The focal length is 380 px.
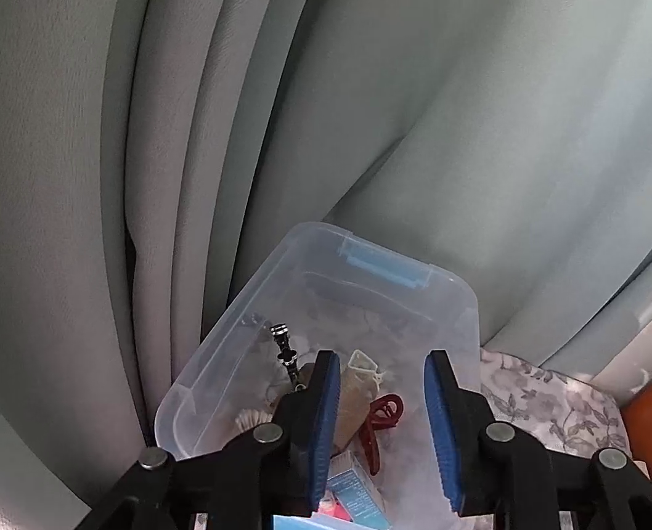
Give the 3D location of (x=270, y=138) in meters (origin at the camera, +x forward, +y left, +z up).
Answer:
(0.384, 0.061, 0.133)

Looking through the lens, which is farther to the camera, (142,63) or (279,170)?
(279,170)

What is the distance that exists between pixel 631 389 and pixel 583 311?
263 millimetres

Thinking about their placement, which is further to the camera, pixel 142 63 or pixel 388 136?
pixel 388 136

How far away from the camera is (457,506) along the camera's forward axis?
6.8cm

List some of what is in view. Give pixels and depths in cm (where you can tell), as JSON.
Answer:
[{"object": "small blue box", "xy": [358, 498], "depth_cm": 23.3}, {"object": "grey-green curtain", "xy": [380, 57], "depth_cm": 32.0}, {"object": "clear plastic container", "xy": [232, 353]}]

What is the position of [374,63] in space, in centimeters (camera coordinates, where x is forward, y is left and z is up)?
(32.4, -4.2, 19.3)

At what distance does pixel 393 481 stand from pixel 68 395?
27.4 centimetres

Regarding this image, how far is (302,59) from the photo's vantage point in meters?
0.325

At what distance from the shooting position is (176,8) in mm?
148

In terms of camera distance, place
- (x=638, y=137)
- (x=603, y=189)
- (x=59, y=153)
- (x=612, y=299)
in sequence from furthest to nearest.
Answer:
(x=612, y=299) → (x=603, y=189) → (x=638, y=137) → (x=59, y=153)

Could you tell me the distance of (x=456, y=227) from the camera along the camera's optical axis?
15.22 inches

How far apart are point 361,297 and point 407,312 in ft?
0.165

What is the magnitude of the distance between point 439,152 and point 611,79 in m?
0.196

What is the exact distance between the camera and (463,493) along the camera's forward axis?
67 mm

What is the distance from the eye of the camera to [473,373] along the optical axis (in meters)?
0.256

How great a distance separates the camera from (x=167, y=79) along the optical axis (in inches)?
6.82

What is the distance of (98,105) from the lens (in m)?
0.146
